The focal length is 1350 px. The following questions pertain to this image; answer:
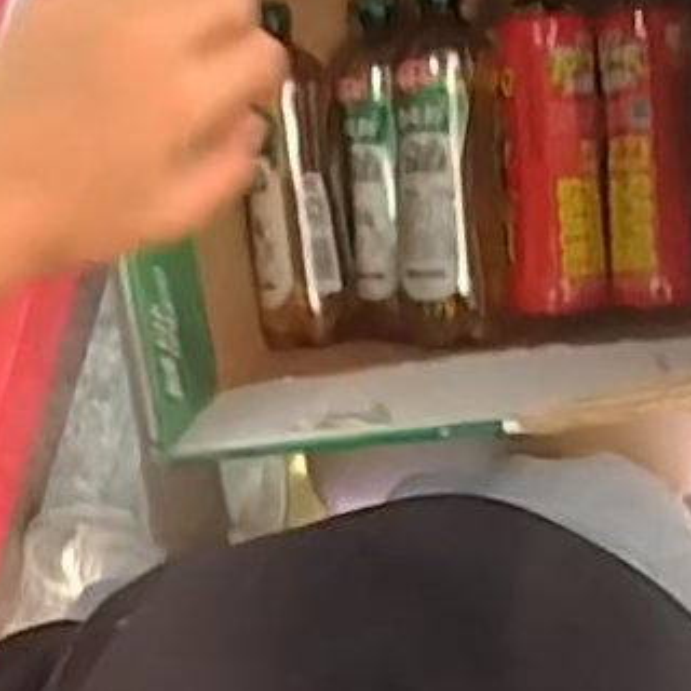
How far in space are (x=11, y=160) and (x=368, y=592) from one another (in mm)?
194

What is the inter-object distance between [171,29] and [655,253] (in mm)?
455

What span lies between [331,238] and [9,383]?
546 mm

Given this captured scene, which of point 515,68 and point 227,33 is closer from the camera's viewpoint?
point 227,33

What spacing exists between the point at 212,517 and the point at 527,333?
22.5 centimetres

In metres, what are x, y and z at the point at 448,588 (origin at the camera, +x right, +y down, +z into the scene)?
(0.036, 0.086, 0.478)

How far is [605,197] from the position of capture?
87.1cm

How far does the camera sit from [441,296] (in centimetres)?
86.3

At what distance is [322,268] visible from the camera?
937mm

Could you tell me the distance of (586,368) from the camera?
740 mm

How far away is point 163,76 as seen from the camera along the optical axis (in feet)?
1.542

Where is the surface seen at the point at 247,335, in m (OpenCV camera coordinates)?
(-0.067, -0.007, 0.930)

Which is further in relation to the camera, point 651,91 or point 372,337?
point 372,337

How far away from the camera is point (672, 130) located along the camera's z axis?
845mm

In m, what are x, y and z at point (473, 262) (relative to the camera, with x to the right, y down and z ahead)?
(0.084, -0.055, 0.884)

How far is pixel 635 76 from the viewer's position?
85.0cm

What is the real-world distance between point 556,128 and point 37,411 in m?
0.802

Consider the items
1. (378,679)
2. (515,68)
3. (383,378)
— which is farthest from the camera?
(515,68)

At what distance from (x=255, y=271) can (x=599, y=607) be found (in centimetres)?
50.2

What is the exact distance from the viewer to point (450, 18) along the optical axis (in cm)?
86.9

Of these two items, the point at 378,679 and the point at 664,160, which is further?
the point at 664,160

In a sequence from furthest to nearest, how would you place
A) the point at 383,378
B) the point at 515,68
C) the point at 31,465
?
the point at 31,465, the point at 515,68, the point at 383,378

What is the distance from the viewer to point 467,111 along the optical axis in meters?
0.875
